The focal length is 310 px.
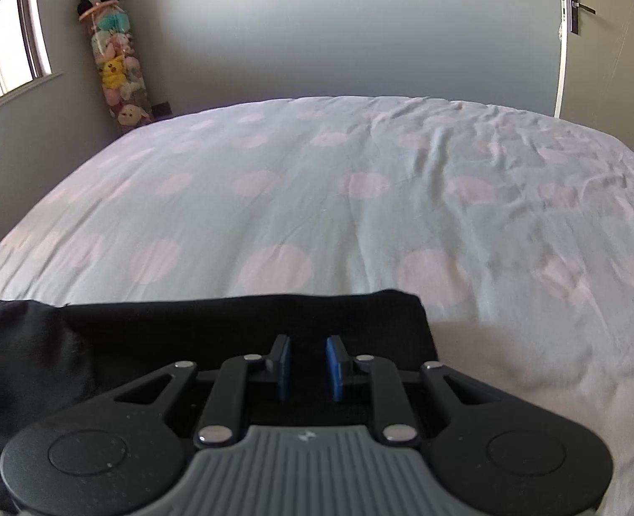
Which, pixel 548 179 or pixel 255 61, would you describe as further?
pixel 255 61

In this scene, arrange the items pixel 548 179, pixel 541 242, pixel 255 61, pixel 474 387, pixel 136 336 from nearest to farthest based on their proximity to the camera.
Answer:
pixel 474 387 < pixel 136 336 < pixel 541 242 < pixel 548 179 < pixel 255 61

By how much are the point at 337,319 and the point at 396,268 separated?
121mm

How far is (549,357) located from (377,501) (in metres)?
0.248

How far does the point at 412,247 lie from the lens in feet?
1.018

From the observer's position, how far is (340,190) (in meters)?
0.403

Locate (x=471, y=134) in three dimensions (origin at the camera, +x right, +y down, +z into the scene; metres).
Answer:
(0.314, -0.254, 0.542)

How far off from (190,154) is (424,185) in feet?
1.502

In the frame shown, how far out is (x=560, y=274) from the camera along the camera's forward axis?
255mm

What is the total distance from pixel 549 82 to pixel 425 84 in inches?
27.94

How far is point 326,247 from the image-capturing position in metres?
0.322

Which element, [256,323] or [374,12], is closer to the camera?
[256,323]

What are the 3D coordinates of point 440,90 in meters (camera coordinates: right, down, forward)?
(0.631, -0.860, 1.340)

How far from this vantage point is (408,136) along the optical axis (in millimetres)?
536

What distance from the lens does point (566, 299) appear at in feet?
0.763

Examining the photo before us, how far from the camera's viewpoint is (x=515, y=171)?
16.47 inches

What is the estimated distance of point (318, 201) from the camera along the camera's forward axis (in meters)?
0.388
